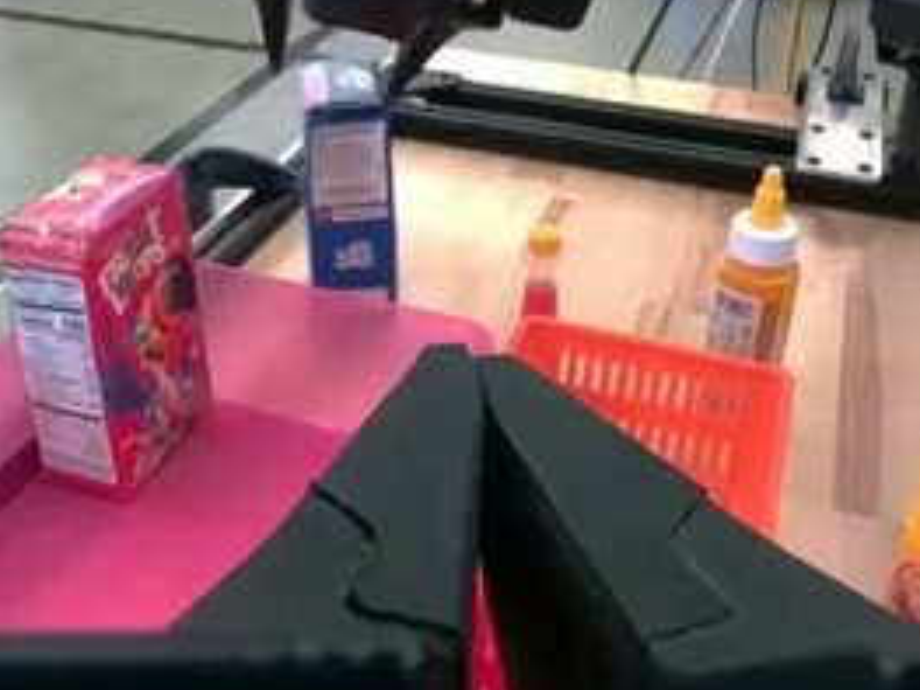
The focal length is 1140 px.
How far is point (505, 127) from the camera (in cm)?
76.7
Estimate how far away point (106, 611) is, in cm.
41.5
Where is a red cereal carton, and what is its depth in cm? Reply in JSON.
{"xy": [99, 260], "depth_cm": 41.8}
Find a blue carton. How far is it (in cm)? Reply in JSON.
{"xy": [348, 117], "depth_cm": 52.4}
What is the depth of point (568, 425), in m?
0.087
